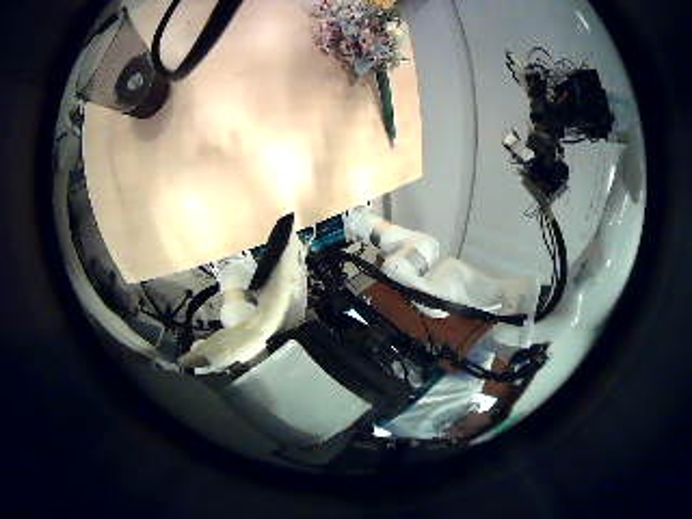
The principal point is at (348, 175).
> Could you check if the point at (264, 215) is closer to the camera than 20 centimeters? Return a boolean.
false
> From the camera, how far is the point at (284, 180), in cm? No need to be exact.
39 centimeters
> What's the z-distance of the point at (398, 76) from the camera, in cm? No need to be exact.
56 centimeters
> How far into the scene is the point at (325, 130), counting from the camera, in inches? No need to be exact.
17 inches
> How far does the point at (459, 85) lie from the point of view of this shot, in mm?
813 millimeters
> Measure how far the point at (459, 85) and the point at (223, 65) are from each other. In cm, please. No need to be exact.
117 centimeters
